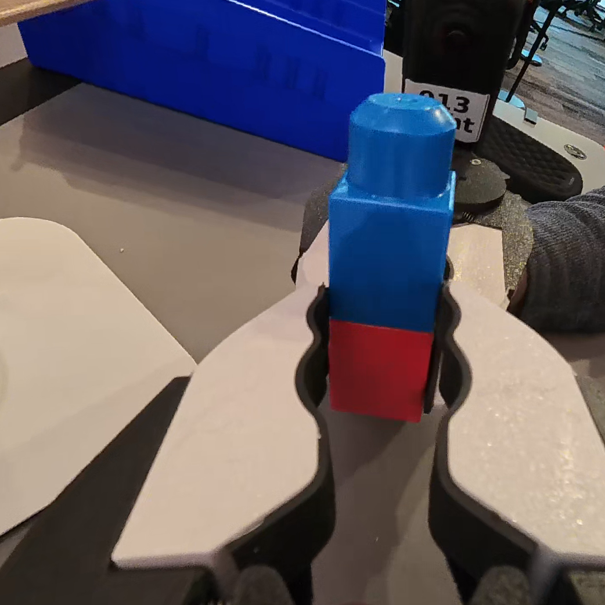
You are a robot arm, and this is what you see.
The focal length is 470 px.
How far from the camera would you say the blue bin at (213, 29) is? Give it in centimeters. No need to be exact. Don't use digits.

Thirty-eight centimetres.

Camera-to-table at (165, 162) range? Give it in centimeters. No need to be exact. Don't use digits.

Thirty-nine centimetres.

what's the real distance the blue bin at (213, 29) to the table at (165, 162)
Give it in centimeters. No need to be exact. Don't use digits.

Ten centimetres.

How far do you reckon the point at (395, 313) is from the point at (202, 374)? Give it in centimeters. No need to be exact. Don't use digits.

Five centimetres.

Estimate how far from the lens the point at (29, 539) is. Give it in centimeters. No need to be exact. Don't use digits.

Seven centimetres.

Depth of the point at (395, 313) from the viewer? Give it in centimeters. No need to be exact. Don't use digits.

Twelve centimetres.

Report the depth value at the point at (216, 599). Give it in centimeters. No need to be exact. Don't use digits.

Seven centimetres.

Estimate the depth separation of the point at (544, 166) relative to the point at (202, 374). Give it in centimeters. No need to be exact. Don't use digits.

Forty-one centimetres.

